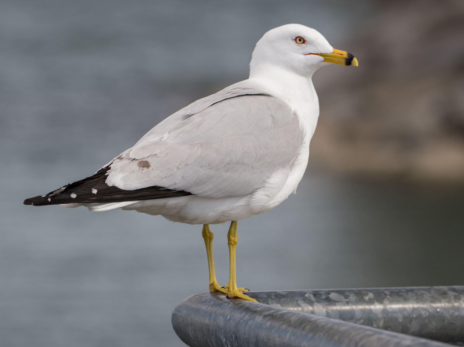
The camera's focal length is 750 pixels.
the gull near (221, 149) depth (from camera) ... 73.0 cm
